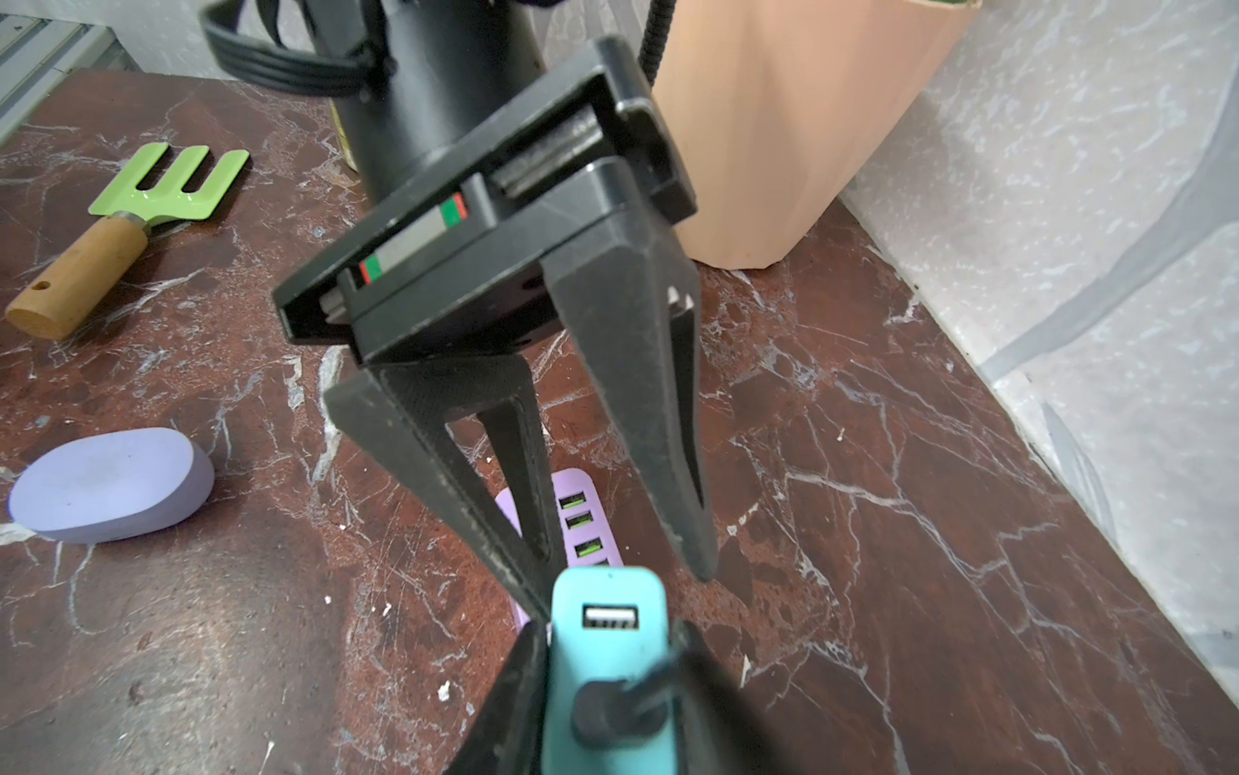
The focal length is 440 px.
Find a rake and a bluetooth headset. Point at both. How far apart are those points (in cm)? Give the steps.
Rake: pixel (124, 230), depth ≈ 25.9 cm
Bluetooth headset: pixel (111, 485), depth ≈ 18.0 cm
Difference in the image plane ≈ 15.0 cm
Depth difference = 25.9 - 18.0 = 7.9 cm
Distance = √(difference in the image plane² + depth difference²) = √(15.0² + 7.9²) = 17.0 cm
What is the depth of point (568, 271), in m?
0.079
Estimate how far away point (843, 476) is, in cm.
27.9
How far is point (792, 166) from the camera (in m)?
0.286
